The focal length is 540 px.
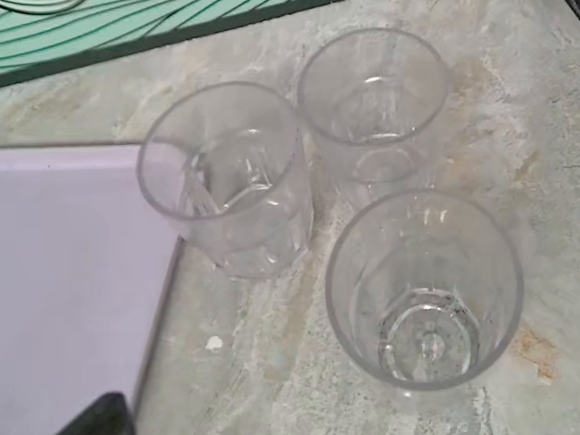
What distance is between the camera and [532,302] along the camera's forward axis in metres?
0.304

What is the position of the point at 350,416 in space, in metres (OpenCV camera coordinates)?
(0.034, 0.094, 0.304)

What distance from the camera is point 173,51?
0.476m

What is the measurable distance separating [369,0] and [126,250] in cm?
27.0

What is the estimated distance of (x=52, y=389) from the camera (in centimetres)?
35.2

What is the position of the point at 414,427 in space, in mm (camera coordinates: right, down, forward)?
(66, 98, 293)

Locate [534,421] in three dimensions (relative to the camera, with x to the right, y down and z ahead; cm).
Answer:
(12.5, 9.5, 27.8)

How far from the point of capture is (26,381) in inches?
14.10

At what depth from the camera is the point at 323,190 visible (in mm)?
376

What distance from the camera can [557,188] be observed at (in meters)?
0.333

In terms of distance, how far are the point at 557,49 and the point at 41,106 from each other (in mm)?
412

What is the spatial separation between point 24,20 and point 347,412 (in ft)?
1.347

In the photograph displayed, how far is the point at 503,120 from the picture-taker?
368mm

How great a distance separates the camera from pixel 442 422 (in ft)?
0.952

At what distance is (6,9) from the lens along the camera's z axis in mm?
489

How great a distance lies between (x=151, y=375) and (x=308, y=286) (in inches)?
3.74

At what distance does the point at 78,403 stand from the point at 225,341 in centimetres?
8.0
